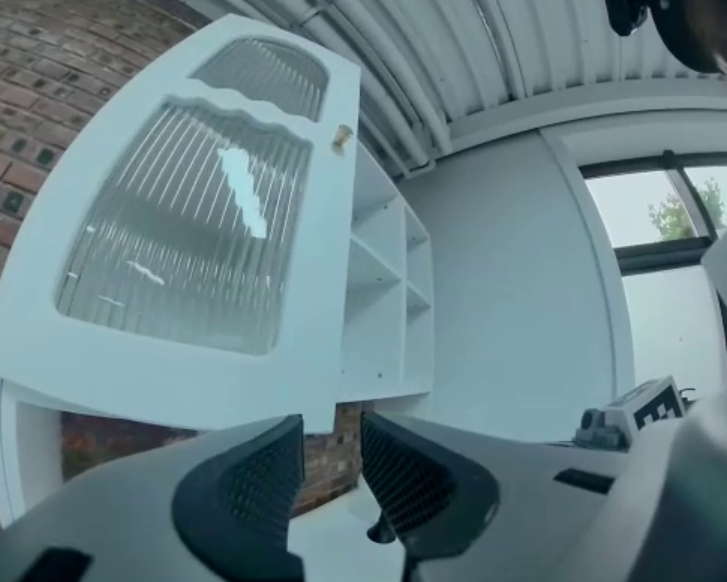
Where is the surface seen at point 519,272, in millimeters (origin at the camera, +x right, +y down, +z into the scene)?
(805, -105, 1088)

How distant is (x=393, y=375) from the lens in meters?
0.581

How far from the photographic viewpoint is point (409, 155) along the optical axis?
1.307 m

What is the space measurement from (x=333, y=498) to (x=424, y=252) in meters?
1.073

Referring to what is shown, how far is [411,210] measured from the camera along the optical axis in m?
0.849

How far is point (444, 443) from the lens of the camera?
0.075 m

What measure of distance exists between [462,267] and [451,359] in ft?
1.638

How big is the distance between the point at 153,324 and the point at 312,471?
2.476 feet

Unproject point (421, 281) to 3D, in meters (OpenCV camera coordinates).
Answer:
(0.243, -0.041, 0.944)

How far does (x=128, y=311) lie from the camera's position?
0.134m

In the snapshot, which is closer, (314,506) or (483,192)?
(314,506)

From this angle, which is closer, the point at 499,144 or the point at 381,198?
the point at 381,198

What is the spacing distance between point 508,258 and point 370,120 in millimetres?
1035

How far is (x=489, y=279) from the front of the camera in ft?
3.774

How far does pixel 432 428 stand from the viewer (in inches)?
3.55

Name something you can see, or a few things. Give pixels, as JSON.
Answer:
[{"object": "door", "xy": [197, 243]}]

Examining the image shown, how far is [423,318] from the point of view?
2.899 feet

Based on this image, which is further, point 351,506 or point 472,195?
point 472,195
